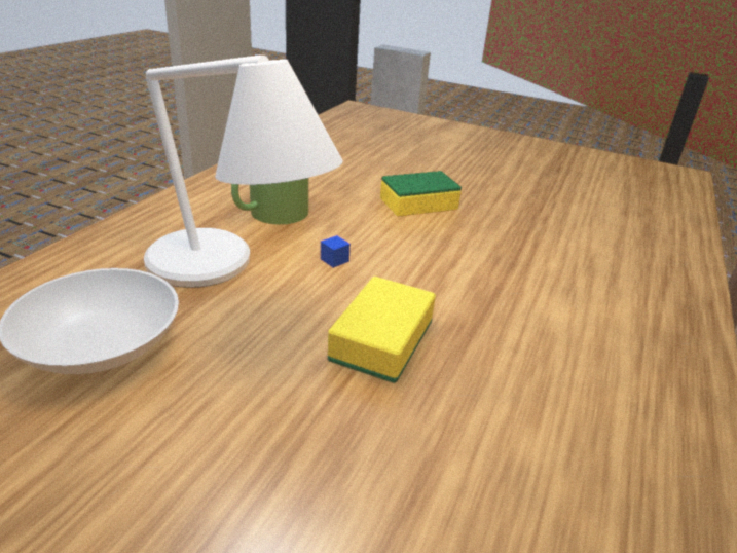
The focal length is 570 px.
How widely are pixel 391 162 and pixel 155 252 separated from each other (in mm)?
489

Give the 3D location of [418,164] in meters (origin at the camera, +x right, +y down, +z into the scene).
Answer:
(0.091, -0.202, 1.037)

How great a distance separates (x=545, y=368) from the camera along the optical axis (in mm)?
580

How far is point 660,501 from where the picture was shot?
0.453m

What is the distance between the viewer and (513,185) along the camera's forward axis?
0.984m

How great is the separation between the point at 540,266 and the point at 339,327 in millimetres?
329

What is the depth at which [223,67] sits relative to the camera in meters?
0.520

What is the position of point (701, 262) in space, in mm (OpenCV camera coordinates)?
(463, -19, 792)

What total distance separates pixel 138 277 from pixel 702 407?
22.86 inches

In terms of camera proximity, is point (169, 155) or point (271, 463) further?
point (169, 155)

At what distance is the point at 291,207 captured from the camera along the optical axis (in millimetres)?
798

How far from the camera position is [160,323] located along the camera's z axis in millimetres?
580

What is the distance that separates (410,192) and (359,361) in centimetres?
35.8

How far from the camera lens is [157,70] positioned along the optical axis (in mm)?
608

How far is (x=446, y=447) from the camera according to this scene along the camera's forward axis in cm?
48.6

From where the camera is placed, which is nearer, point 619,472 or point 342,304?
point 619,472

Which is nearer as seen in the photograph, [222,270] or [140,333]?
[140,333]
